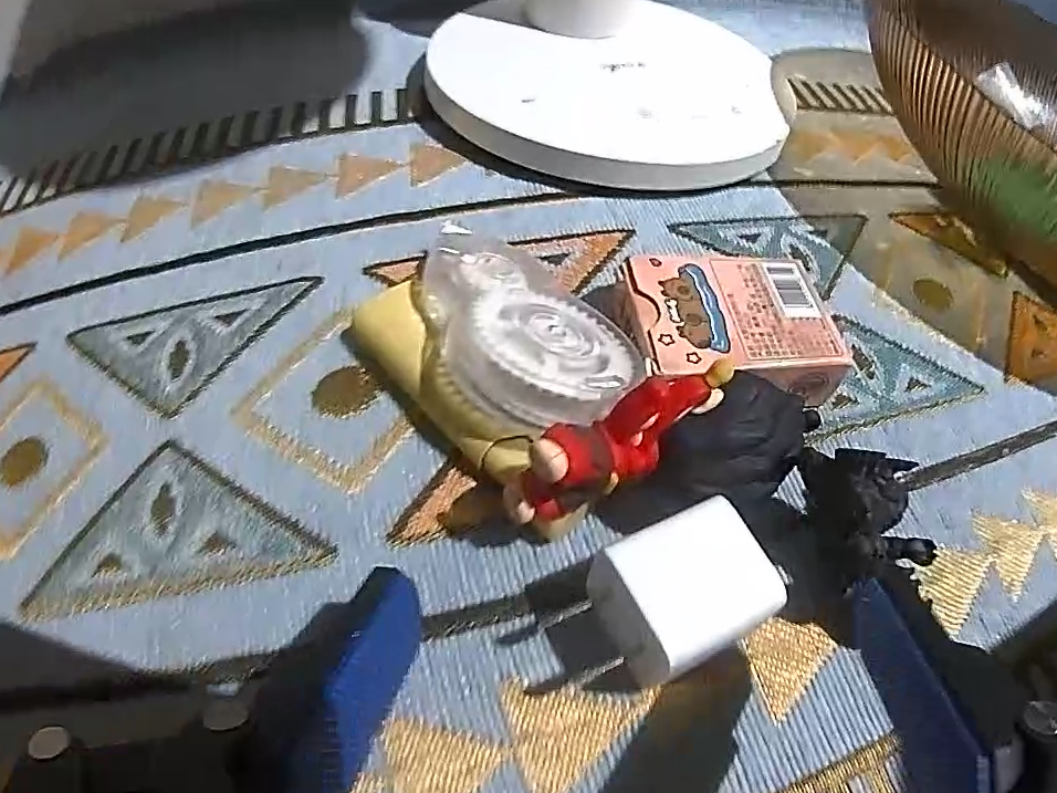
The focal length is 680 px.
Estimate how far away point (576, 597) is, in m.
0.142
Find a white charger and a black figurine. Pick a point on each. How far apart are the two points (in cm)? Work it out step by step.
White charger: pixel (692, 583), depth ≈ 12.1 cm
Black figurine: pixel (858, 498), depth ≈ 13.9 cm
Gap in the image plane ≈ 3.9 cm
Depth gap = 13.9 − 12.1 = 1.8 cm
Straight-line distance = √(gap in the image plane² + depth gap²) = √(3.9² + 1.8²) = 4.3 cm
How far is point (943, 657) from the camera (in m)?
0.085
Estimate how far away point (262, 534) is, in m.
0.135
